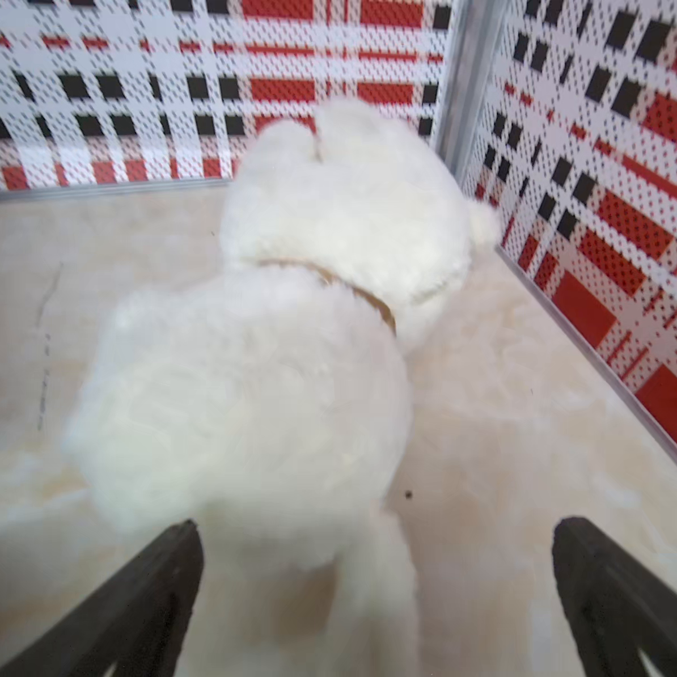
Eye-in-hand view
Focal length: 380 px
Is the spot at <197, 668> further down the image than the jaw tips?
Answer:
Yes.
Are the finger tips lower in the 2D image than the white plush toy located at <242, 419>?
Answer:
Yes.
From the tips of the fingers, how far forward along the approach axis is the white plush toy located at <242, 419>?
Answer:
Roughly 2.9 cm.
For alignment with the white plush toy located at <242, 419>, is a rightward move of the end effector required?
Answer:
no
